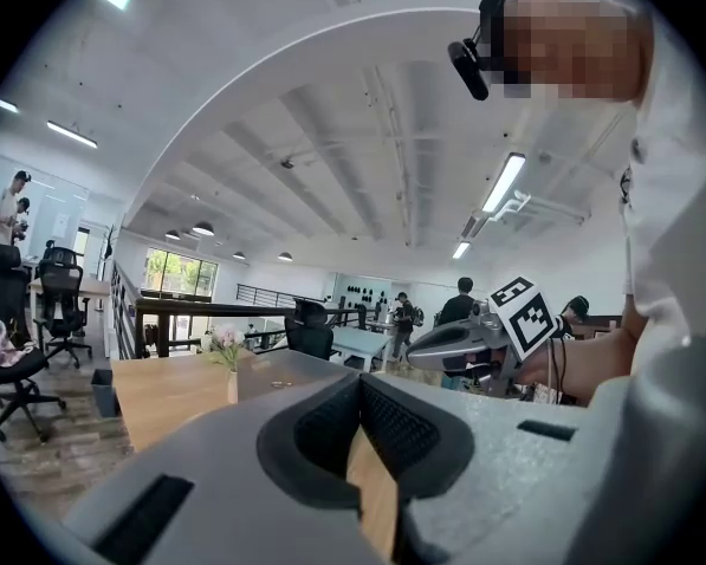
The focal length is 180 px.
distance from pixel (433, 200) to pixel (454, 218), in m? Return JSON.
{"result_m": 0.85}

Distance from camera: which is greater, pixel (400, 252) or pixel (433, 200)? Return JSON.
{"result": "pixel (400, 252)"}

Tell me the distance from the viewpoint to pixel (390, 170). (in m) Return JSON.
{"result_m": 3.02}

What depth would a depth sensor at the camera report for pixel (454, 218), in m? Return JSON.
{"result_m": 3.85}

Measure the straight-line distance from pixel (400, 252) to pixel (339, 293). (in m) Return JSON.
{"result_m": 2.42}

